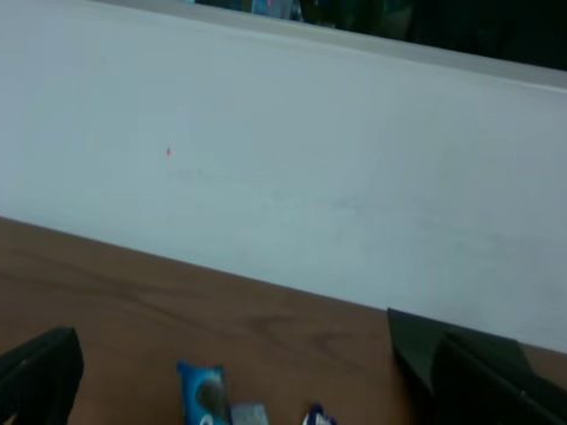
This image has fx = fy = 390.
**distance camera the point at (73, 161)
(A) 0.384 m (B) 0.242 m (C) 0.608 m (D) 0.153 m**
C

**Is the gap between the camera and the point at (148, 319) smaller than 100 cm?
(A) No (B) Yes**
B

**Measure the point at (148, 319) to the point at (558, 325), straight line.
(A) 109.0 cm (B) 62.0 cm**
B

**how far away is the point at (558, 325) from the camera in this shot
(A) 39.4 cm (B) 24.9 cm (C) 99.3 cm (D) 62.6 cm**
D

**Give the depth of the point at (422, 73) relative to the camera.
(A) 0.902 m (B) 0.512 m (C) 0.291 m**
B

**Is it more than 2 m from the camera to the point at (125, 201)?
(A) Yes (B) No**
B

